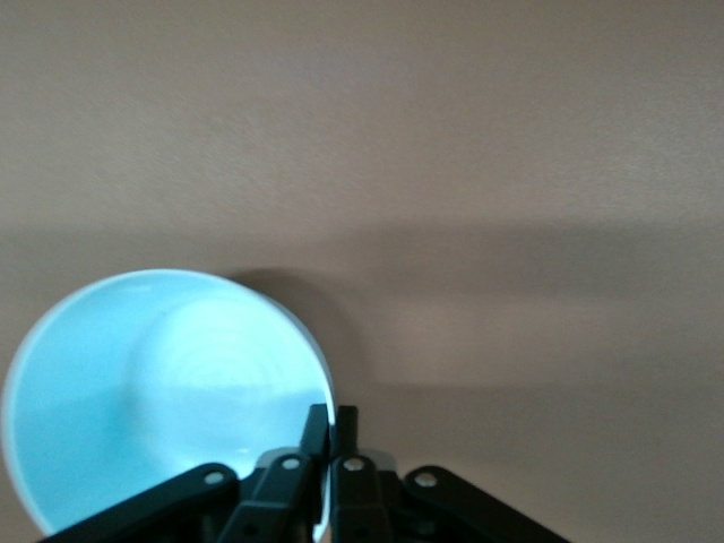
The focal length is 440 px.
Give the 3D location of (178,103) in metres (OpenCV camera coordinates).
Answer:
(-0.076, -0.069, 0.176)

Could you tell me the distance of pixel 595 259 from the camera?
17.6 cm

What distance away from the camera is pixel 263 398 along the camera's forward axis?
0.613 ft

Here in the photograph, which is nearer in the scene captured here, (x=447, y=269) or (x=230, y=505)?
(x=230, y=505)

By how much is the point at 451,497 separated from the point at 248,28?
0.176 meters

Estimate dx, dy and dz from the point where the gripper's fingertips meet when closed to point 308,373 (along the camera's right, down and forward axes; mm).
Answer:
(-13, -18, 19)

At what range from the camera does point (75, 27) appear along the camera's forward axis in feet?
0.571

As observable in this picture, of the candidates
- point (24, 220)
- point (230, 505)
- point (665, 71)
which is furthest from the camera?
point (24, 220)

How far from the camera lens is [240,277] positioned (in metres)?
0.186

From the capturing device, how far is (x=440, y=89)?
17.0cm

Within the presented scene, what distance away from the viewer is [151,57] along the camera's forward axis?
17.4 cm

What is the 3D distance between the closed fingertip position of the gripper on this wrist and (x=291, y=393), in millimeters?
31

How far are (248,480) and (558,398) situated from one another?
0.434 feet

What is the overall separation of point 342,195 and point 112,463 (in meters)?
0.142

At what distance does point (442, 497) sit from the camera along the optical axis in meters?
0.103

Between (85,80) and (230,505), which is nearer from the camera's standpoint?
(230,505)

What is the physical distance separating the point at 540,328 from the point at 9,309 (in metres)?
0.232

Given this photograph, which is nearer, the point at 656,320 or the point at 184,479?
the point at 184,479

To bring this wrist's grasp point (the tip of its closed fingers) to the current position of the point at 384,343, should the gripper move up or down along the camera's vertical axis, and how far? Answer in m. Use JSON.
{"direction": "up", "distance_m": 0.030}

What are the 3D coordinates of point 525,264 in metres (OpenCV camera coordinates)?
(0.065, -0.004, 0.178)

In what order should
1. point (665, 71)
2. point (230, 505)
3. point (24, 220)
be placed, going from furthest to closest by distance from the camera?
point (24, 220)
point (665, 71)
point (230, 505)

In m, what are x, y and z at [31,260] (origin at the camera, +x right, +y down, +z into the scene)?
(-0.146, -0.005, 0.190)

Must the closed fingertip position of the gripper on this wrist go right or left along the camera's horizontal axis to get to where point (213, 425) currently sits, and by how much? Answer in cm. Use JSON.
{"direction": "left", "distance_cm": 5.5}

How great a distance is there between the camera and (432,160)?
0.174 meters

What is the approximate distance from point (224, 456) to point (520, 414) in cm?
13.0

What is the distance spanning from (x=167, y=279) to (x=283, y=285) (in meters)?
0.045

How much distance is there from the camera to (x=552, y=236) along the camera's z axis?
17.6cm
